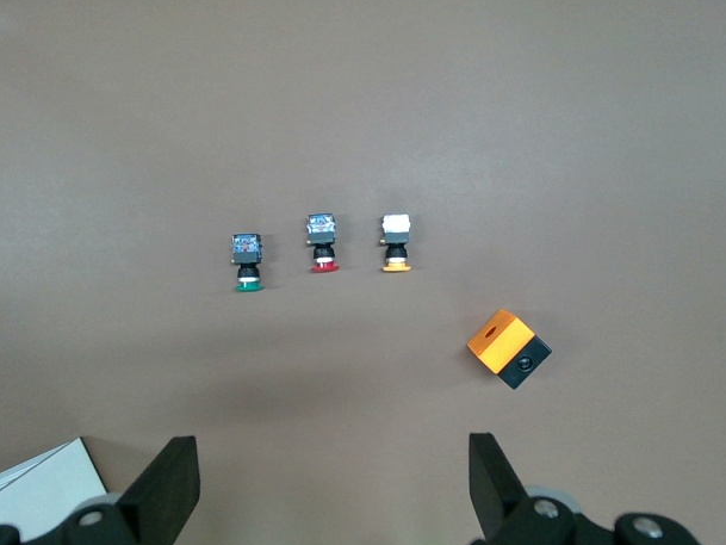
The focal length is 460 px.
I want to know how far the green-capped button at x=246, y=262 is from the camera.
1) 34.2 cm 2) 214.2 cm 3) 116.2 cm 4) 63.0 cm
4
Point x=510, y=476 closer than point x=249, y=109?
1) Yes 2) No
1
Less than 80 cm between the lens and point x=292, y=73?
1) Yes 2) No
1
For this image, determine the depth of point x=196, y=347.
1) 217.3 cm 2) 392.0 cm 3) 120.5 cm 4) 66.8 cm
4
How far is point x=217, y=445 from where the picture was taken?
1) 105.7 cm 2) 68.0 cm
2
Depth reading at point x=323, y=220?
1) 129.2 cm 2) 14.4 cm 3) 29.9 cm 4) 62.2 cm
4
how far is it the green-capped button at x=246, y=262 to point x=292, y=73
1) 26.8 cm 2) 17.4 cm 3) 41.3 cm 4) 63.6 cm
1
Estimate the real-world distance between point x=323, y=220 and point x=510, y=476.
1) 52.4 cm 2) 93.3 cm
1
